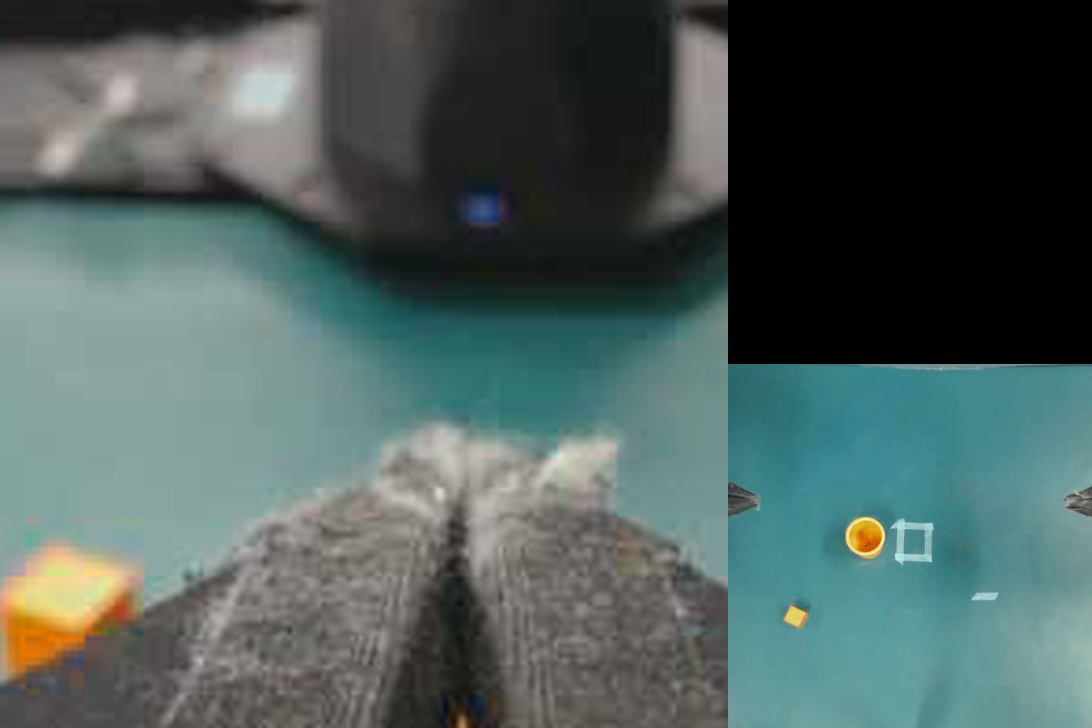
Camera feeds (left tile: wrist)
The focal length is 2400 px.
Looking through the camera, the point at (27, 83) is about 88.0 centimetres away.
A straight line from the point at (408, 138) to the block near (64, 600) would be 24.4 centimetres long.
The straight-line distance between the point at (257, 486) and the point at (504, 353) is 10.2 centimetres.
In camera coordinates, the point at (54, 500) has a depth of 65.8 centimetres.
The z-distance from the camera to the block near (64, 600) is 58.3 centimetres.
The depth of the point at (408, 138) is 77.1 centimetres.
